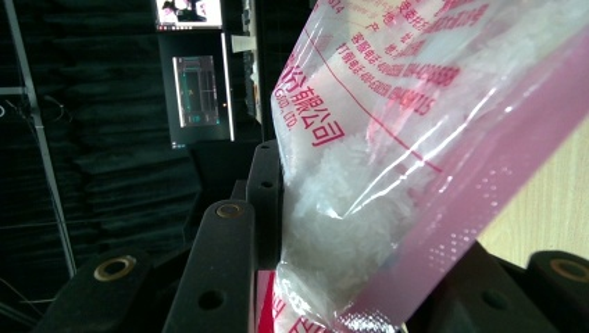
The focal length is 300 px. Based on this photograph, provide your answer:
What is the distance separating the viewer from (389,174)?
0.072 metres

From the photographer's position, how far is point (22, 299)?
227.5 cm

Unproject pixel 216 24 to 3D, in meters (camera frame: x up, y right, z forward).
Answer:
(0.786, -0.432, 1.654)

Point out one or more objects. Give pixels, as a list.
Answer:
- bag [389,139]

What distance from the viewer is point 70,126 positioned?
2019mm

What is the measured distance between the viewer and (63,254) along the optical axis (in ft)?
7.367

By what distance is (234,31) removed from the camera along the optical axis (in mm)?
1623

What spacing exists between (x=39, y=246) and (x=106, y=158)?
2.875ft

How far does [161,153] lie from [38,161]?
2.754 feet

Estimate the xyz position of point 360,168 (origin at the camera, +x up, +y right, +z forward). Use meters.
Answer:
(0.000, 0.018, 0.081)

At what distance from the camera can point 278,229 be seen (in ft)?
0.284

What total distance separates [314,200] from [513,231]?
24.9 cm

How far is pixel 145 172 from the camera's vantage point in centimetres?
212.8

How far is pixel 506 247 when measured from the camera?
25.9 cm

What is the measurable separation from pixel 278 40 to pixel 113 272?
79.43 inches

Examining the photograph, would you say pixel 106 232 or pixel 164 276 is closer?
pixel 164 276

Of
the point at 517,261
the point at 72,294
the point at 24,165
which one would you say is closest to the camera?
the point at 72,294

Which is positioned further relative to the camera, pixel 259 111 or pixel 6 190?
pixel 6 190
